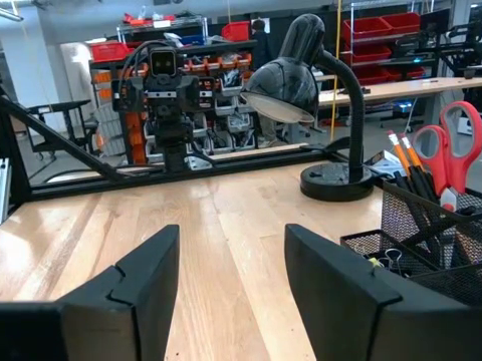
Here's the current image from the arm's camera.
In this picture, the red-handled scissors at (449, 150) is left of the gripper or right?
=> right
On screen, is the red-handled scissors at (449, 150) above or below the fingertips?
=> above
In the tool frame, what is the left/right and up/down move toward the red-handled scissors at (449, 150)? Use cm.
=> right: 24.8 cm / down: 3.1 cm
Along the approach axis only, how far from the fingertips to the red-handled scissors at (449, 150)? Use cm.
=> 22.8 cm
